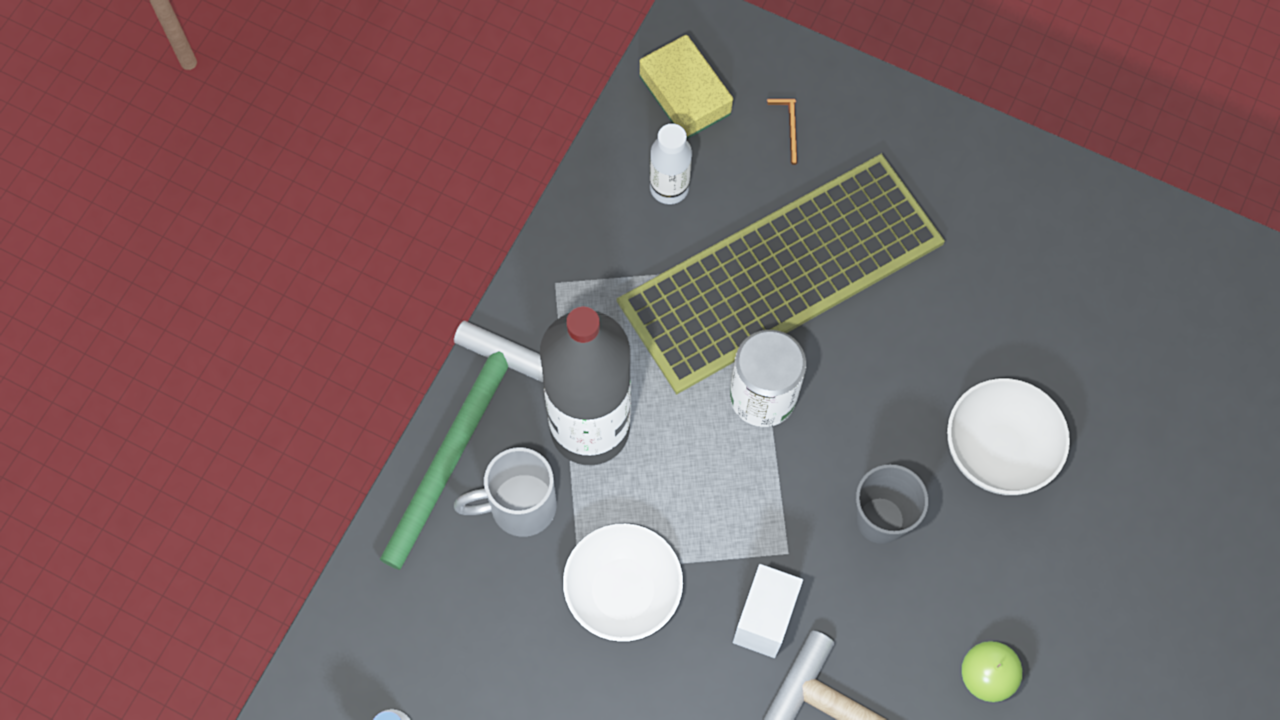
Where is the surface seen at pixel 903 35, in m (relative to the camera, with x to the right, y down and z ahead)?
(0.467, -0.575, 2.935)

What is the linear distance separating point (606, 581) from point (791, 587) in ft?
0.674

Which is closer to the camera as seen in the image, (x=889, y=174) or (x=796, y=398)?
(x=796, y=398)

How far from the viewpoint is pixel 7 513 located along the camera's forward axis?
2.616 meters

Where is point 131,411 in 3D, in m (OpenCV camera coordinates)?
(-0.822, 0.083, 2.677)

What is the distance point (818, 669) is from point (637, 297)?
457 millimetres

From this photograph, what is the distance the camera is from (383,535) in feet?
5.824

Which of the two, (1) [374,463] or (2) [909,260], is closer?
(2) [909,260]

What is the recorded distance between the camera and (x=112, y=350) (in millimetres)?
2714

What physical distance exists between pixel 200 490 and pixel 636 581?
3.672 feet

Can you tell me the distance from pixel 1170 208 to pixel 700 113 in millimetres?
556

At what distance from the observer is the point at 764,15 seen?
2.006 meters

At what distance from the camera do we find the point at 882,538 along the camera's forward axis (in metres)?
1.735

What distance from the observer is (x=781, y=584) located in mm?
1674

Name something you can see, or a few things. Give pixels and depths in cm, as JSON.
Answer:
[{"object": "cup", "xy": [889, 503], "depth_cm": 178.8}, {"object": "sponge", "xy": [685, 86], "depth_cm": 192.8}]

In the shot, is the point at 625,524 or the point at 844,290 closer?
the point at 625,524

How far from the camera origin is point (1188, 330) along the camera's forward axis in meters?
1.865

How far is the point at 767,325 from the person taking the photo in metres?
1.845
